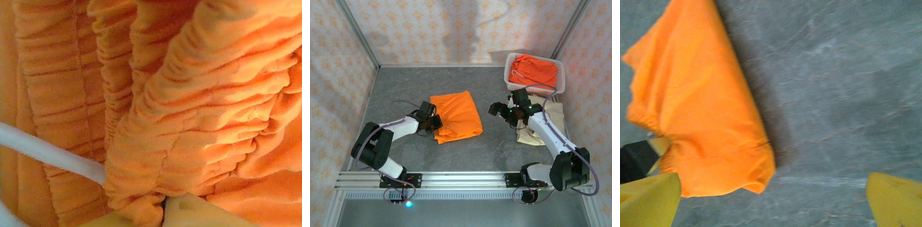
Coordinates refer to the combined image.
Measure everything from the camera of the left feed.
the spot at (205, 170) or the gathered waistband at (218, 64) farther away: spot at (205, 170)
the spot at (9, 66) distance from viewpoint (centimetres): 7.9
depth reading for the spot at (266, 166) (centimetres): 9.8
the spot at (67, 79) depth value (centimetres): 8.2
